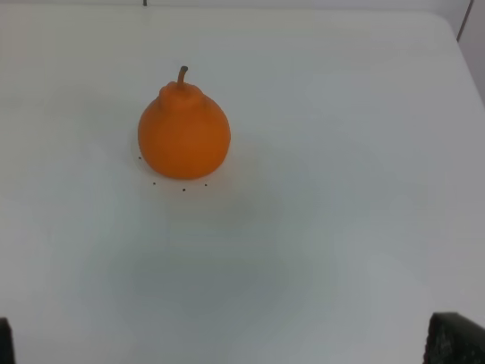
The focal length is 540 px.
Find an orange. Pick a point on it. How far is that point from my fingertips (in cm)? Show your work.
Where the fingertips would meet: at (211, 351), depth ≈ 12.0 cm
Orange: at (183, 134), depth ≈ 47.0 cm
Forward = object depth − fingertip depth = 47.0 − 12.0 = 35.0 cm
Right of the fingertips ≈ -1.7 cm
Down from the fingertips ≈ -10.0 cm
Straight-line distance = √(forward² + right² + down²) = √(35.0² + (-1.7)² + (-10.0)²) = 36.4 cm
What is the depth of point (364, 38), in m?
0.68
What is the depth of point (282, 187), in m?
0.50
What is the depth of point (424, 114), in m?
0.58
